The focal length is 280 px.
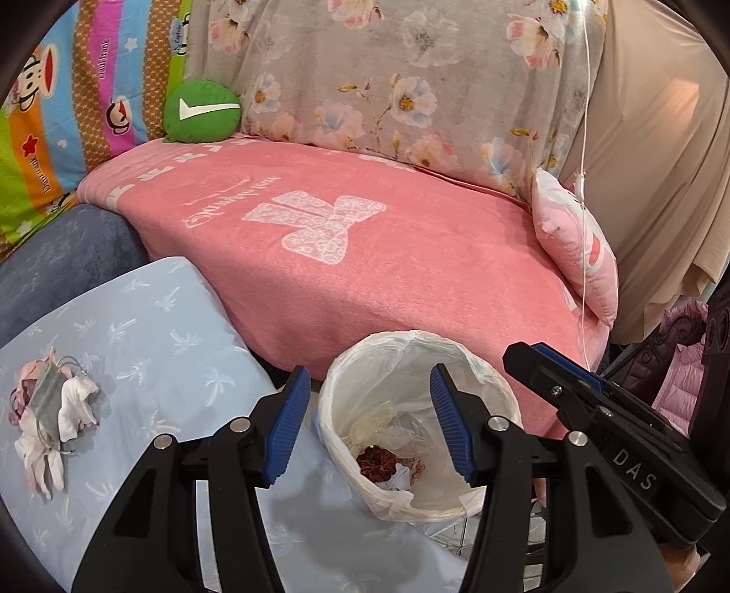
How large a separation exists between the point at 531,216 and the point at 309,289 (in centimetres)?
76.6

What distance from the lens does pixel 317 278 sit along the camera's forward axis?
1.288 ft

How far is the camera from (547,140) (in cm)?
63.4

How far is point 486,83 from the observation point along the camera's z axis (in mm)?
600

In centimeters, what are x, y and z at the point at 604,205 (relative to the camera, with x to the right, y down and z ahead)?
(78.5, -31.4, 66.3)

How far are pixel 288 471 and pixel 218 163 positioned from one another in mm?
801

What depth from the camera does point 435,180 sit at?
0.811 metres

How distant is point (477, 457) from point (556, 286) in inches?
23.30

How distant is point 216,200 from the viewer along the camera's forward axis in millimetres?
495

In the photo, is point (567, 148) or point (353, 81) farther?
point (353, 81)

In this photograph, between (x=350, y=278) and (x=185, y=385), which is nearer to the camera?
(x=185, y=385)

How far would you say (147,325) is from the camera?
0.987 ft

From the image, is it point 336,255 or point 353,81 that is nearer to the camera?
point 336,255

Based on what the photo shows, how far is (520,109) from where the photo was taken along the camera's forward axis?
0.620m

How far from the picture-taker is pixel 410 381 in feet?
1.399

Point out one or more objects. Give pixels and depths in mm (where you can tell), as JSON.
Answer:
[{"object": "white-lined trash bin", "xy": [493, 379], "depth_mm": 345}, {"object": "dark red scrunchie", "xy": [377, 461], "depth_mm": 397}, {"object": "pink pillow", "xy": [575, 247], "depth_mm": 500}, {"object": "green round pillow", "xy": [203, 112], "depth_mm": 780}, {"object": "thin white cord", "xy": [581, 184]}, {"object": "pink blanket bed", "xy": [365, 237], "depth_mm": 490}]

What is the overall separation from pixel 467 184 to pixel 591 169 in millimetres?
439

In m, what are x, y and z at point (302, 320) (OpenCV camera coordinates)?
(-0.107, 0.035, 0.427)
